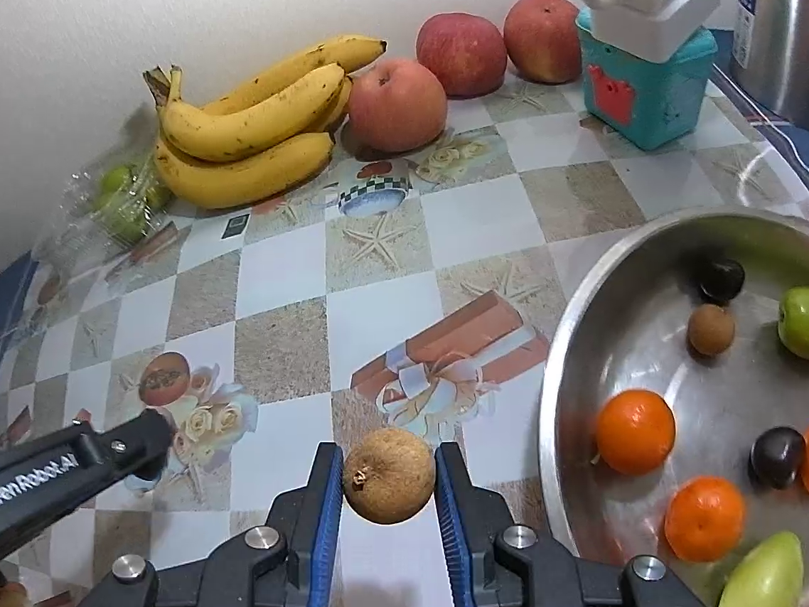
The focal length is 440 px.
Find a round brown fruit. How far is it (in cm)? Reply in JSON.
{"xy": [387, 472], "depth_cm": 10.9}
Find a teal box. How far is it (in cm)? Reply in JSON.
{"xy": [652, 103], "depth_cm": 20.0}
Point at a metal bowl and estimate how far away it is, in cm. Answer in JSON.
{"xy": [620, 337], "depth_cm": 18.7}
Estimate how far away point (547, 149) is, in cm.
25.9
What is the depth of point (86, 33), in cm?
28.0
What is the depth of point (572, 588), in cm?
6.1
